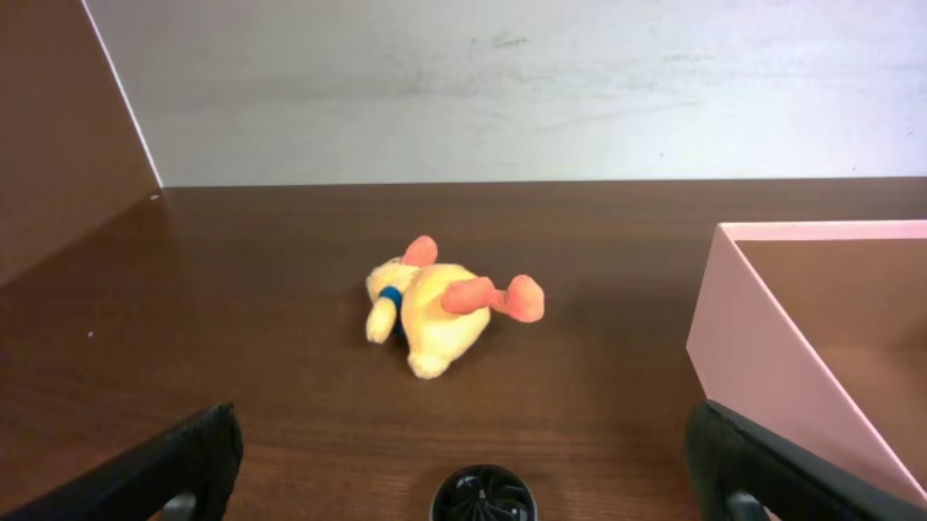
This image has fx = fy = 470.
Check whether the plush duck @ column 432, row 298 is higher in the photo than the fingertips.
Yes.
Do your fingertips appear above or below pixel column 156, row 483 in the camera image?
In the camera image, the fingertips are above pixel column 156, row 483.
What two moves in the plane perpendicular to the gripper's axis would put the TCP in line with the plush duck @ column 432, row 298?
It's 0.022 metres to the left and 0.090 metres down.
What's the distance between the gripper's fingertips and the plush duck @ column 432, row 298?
That's about 0.224 metres.
